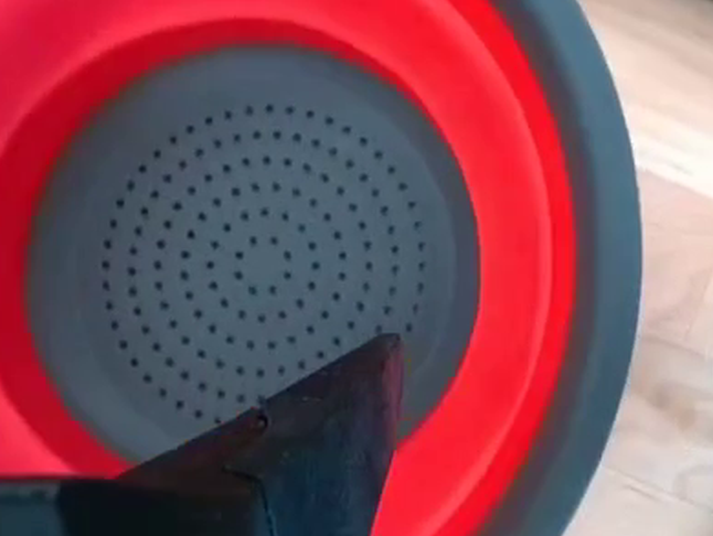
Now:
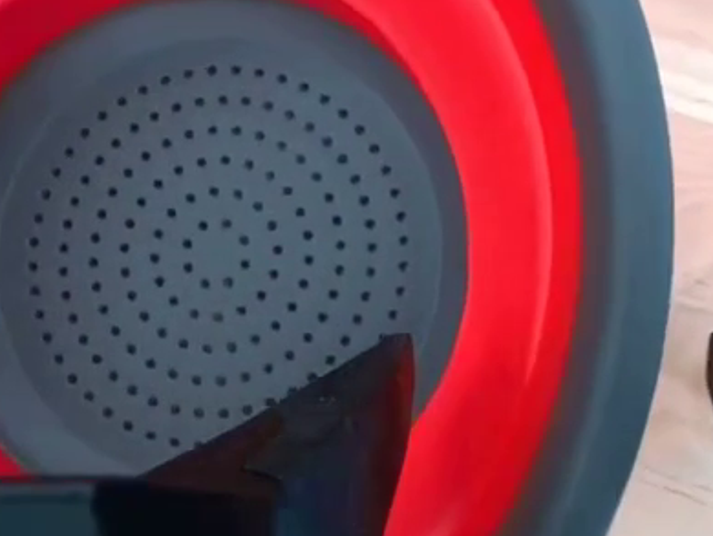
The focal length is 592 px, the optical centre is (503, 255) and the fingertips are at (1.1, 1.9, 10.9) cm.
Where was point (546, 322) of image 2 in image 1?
[545, 336]
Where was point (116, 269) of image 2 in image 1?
[176, 272]
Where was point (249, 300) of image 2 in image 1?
[289, 306]
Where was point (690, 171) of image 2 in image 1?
[663, 223]
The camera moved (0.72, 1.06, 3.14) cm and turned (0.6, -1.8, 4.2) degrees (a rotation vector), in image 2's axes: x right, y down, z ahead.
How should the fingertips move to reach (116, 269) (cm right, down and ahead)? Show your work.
In image 1: (176, 272)
Lens distortion: small
Without the rotation = (176, 272) rotated by (-0.6, 1.8, -4.2) degrees = (202, 301)
Shift in x = 202 - 116 = 86 px
Pixels from centre = 202 - 503 = -301 px
Depth = (focal length · move right - pixels from centre · move ahead) / shift = (592 · 0.72 - (-301) · 3.14) / 86 = (426.24 - (-945.14)) / 86 = 1371.38 / 86 = 15.9 cm
Right of the camera = (x - centre x) · depth / focal length = (116 - 503) · 15.9 / 592 = -10.4 cm
Down from the camera = (y - centre y) · depth / focal length = (269 - 255) · 15.9 / 592 = 0.4 cm
From the fingertips = (right, down, depth) - fingertips = (-10.4, 0.4, 15.9) - (1.1, 1.9, 10.9) = (-11.5, -1.5, 5.0) cm
Between the fingers? no
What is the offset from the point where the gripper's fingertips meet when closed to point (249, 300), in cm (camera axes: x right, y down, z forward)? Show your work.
In image 1: (289, 306)
Lens distortion: small
Without the rotation = (289, 306) rotated by (-0.6, 1.8, -4.2) degrees = (314, 326)
Shift in x = 314 - 249 = 65 px
Pixels from centre = 314 - 503 = -189 px
Depth = (focal length · move right - pixels from centre · move ahead) / shift = (592 · 0.72 - (-189) · 3.14) / 65 = (426.24 - (-593.46)) / 65 = 1019.7 / 65 = 15.7 cm
Right of the camera = (x - centre x) · depth / focal length = (249 - 503) · 15.7 / 592 = -6.7 cm
Down from the camera = (y - centre y) · depth / focal length = (300 - 255) · 15.7 / 592 = 1.2 cm
From the fingertips = (right, down, depth) - fingertips = (-6.7, 1.2, 15.7) - (1.1, 1.9, 10.9) = (-7.8, -0.7, 4.8) cm
Between the fingers? no
